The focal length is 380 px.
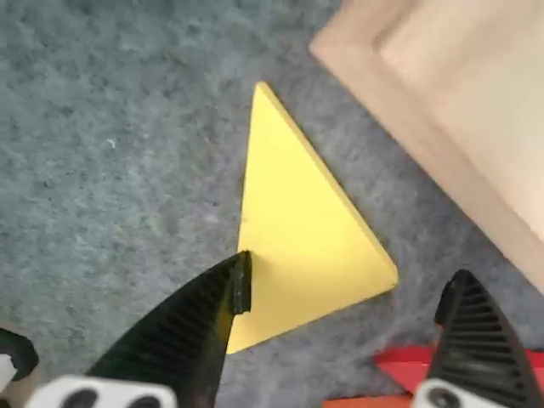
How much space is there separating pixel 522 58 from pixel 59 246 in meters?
0.149

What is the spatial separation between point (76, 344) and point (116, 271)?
4.0 centimetres

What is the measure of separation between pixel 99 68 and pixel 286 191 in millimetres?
62

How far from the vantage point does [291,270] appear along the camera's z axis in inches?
5.16

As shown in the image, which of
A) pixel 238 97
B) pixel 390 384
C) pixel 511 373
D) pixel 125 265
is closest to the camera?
pixel 511 373

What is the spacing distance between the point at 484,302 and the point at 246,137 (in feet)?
0.262

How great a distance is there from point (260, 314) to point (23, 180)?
0.292ft

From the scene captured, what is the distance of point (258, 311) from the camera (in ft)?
0.460

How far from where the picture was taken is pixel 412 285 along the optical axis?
139 mm

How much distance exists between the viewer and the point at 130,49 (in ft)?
0.334

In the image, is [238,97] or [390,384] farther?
[390,384]

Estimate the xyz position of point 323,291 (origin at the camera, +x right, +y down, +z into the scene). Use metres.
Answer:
(0.019, 0.032, 0.134)

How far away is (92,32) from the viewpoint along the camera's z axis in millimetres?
100

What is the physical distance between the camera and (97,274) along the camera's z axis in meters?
0.134

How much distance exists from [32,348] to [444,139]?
16.5 cm

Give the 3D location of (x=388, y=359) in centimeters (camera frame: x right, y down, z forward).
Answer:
(4.5, 6.0, 14.7)

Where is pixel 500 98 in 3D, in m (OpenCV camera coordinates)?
(0.064, -0.028, 0.107)

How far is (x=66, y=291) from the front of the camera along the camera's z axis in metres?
0.138

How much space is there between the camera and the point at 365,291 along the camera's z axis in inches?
5.25

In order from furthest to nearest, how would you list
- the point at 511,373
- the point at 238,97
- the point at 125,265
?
1. the point at 125,265
2. the point at 238,97
3. the point at 511,373

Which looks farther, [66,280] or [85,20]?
[66,280]

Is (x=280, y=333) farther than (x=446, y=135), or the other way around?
(x=280, y=333)

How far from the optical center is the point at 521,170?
11.6 cm
